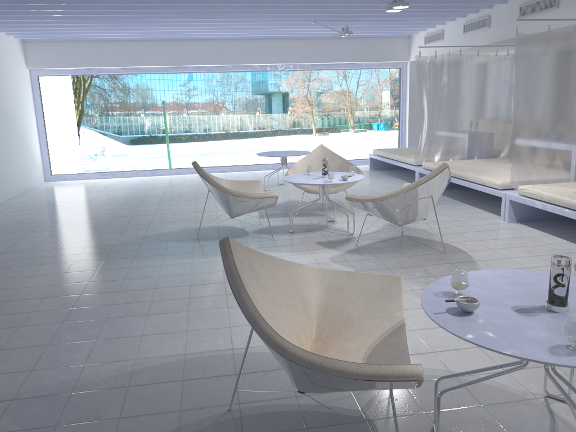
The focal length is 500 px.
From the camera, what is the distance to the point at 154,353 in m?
2.62

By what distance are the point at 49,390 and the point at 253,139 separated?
9364 millimetres

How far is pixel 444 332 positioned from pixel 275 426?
120cm

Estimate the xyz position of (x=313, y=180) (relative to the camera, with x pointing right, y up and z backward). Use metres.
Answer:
(0.24, 0.34, -4.78)

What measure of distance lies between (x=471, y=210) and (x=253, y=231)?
2561 mm

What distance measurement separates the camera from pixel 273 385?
229cm

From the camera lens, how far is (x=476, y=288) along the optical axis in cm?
194

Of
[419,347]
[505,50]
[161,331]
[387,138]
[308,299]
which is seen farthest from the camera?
[387,138]

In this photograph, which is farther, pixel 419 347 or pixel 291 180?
pixel 291 180

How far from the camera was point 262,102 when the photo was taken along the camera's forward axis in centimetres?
1117

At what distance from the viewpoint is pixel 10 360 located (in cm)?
259

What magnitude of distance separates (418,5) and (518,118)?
2618 millimetres

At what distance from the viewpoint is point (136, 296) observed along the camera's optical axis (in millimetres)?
3436

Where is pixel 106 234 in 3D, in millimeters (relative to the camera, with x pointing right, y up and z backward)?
(-1874, -195, -5154)

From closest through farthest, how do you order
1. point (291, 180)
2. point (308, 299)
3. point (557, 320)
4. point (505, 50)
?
point (557, 320), point (308, 299), point (291, 180), point (505, 50)

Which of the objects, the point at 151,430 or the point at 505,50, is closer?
the point at 151,430

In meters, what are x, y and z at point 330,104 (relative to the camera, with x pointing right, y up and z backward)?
(0.97, 2.56, -11.43)

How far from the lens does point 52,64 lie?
28.6ft

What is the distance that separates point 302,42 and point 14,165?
5392mm

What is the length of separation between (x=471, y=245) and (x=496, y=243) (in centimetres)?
25

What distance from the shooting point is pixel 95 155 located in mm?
10834

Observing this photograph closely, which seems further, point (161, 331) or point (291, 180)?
point (291, 180)

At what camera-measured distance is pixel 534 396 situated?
2.14m
